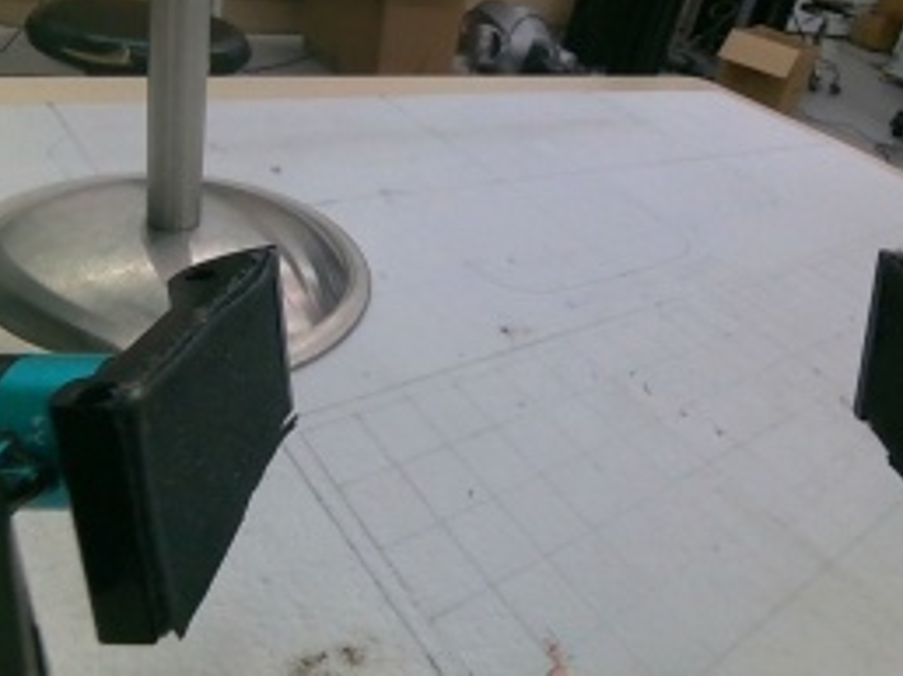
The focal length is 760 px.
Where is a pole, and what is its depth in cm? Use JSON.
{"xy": [176, 85], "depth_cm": 25.2}
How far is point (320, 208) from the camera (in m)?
0.36
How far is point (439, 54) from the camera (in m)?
2.40
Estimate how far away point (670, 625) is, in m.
0.20
